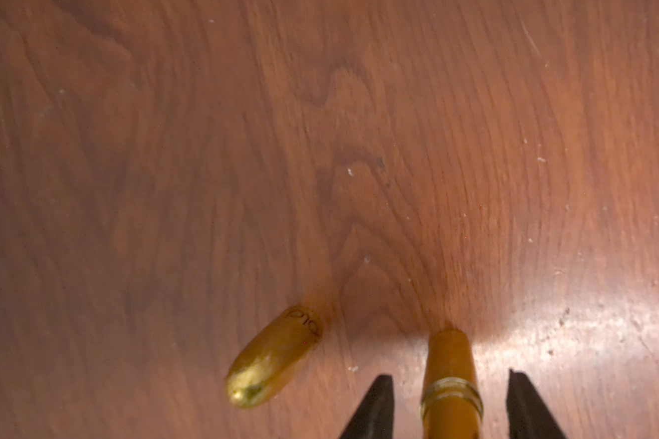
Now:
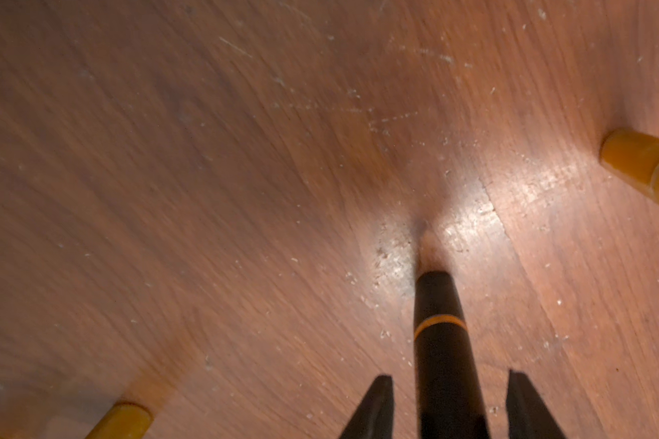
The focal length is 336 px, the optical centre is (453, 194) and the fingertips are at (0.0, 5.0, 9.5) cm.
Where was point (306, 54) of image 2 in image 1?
out of view
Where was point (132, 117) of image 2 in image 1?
[652, 59]
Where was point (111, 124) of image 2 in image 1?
[634, 58]
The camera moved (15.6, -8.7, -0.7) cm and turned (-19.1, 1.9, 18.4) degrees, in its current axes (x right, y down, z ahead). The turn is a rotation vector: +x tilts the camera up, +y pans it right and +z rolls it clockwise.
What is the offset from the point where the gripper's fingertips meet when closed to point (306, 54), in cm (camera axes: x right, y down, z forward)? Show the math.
In image 1: out of view, so can't triangulate
Depth by eye ≈ 11.2 cm
Right of the camera ≈ -4.9 cm
Down from the camera ≈ -4.4 cm
From the fingertips = (right, down, depth) − fingertips = (-4.9, -4.4, 11.2) − (0.0, 5.0, 9.5) = (-4.9, -9.4, 1.7) cm
Would the fingertips close on that exact spot? no
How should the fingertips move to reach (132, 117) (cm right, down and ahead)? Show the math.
In image 1: (652, 59)
Lens distortion: small
With the camera's turn undone = (652, 59) rotated by (19.1, -1.9, -18.4) degrees = (602, -168)
Parallax in x = 602 − 132 = 470 px
Pixels from centre = 602 − 453 = 149 px
Depth = (focal length × move right − pixels from centre × move ahead) / parallax = (336 × 15.6 − 149 × (-0.7)) / 470 = (5241.6 − (-104.3)) / 470 = 5345.9 / 470 = 11.4 cm
Right of the camera = (x − centre x) × depth / focal length = (132 − 453) × 11.4 / 336 = -10.9 cm
Down from the camera = (y − centre y) × depth / focal length = (117 − 194) × 11.4 / 336 = -2.6 cm
From the fingertips = (right, down, depth) − fingertips = (-10.9, -2.6, 11.4) − (0.0, 5.0, 9.5) = (-10.9, -7.6, 1.9) cm
Would the fingertips close on that exact spot? no
